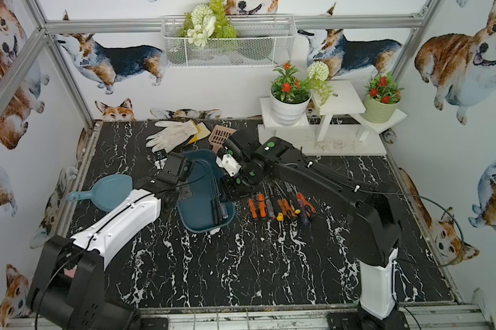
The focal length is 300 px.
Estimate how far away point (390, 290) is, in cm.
61.2
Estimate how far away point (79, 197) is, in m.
0.99
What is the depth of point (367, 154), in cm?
112.5
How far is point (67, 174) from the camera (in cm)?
109.7
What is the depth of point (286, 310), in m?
0.80
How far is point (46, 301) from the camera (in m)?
0.44
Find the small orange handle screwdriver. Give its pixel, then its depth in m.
(287, 205), 0.967 m
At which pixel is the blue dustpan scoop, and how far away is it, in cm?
(103, 192), 102.9 cm
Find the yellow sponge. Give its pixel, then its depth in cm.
(203, 130), 119.3 cm
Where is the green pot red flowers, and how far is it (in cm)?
(381, 100), 93.9 cm
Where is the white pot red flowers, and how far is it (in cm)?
(290, 95), 88.9 cm
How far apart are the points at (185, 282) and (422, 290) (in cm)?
65.0
